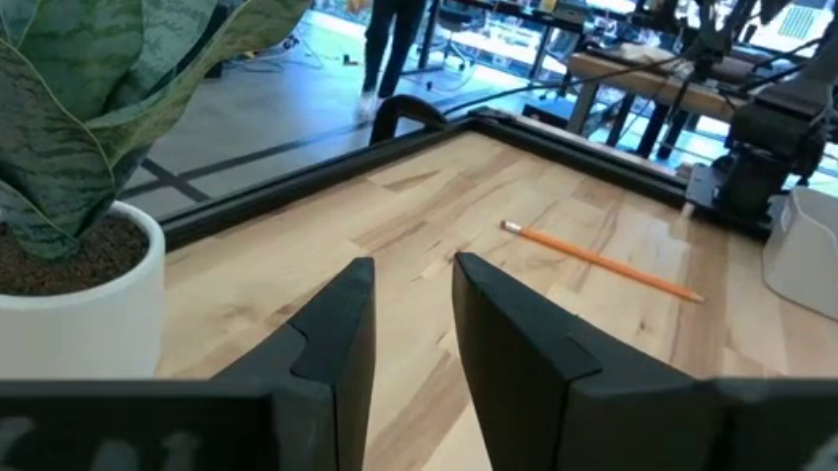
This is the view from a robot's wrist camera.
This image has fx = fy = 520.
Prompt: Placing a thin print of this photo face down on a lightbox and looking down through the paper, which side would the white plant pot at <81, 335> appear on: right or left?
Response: right

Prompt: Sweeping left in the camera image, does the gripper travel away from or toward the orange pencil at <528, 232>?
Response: away from

